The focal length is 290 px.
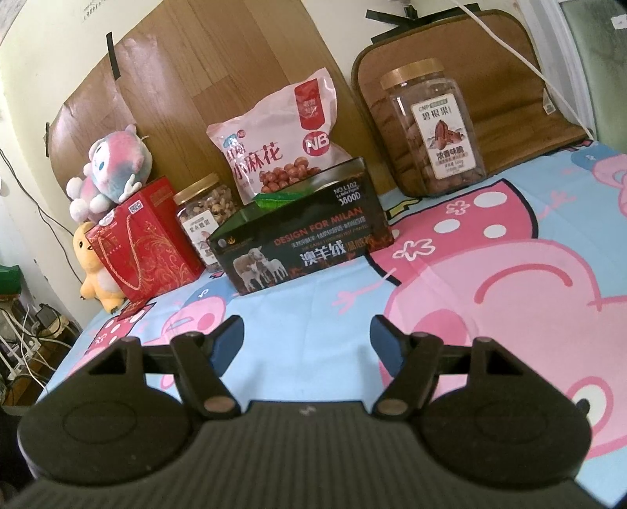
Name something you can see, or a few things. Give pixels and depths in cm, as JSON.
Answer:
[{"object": "pink snack bag", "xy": [282, 141], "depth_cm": 43.4}, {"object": "brown padded cushion", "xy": [490, 71], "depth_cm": 35.6}, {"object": "red gift bag", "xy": [141, 247], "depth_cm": 48.0}, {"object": "black box", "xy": [302, 239], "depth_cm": 30.9}]

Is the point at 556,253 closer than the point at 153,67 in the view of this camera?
Yes

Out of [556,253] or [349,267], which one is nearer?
[556,253]

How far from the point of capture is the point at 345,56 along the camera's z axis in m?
0.412

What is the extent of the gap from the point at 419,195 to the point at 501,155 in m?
0.153

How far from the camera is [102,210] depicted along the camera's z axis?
0.472 metres

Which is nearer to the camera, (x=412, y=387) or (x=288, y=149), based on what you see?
(x=412, y=387)

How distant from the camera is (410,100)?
0.973 feet

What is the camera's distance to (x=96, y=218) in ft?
1.608

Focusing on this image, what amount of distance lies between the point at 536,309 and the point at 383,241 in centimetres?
17.6

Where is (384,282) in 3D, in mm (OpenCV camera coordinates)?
(69, 28, 248)

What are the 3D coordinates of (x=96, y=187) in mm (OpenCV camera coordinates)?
(-419, -126, 462)

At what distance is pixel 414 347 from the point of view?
3.46 inches

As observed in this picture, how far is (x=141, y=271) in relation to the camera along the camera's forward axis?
50.5 centimetres

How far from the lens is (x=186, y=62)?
432 mm

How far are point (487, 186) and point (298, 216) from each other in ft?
0.770

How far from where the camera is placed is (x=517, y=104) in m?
0.374

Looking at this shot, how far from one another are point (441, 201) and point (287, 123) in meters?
0.265
